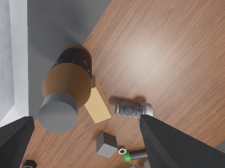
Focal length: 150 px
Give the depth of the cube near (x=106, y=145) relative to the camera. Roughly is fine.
I'd say 11in.
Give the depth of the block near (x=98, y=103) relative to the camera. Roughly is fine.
I'd say 9in.
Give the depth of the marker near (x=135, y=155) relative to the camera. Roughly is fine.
I'd say 13in.
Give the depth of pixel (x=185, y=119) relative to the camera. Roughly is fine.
I'd say 13in.
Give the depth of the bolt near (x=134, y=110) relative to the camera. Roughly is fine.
I'd say 11in.
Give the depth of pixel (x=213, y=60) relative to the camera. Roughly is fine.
I'd say 11in.
